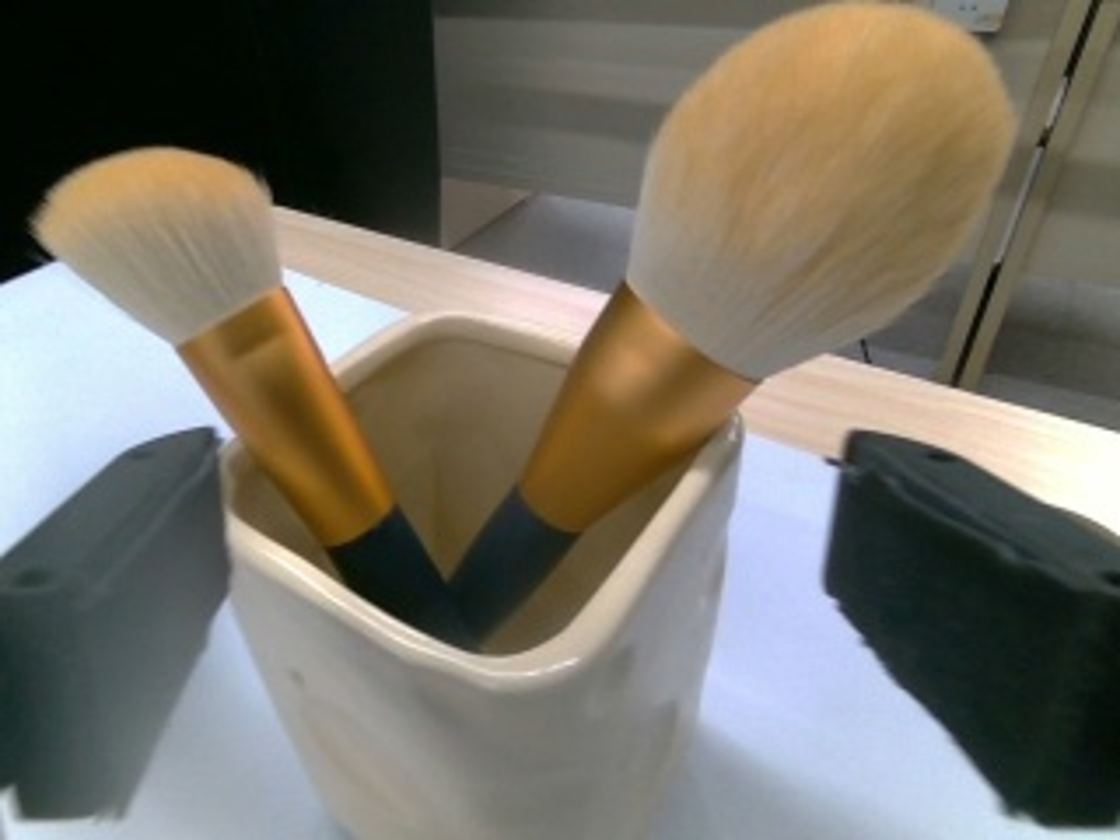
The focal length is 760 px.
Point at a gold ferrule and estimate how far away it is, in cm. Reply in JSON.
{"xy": [253, 358], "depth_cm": 13.1}
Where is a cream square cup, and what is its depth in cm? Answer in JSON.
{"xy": [505, 743], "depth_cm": 11.0}
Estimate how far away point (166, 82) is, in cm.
92.1
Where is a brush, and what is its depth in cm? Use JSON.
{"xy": [831, 148], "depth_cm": 9.7}
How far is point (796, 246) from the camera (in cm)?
10.1
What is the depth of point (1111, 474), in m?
0.285
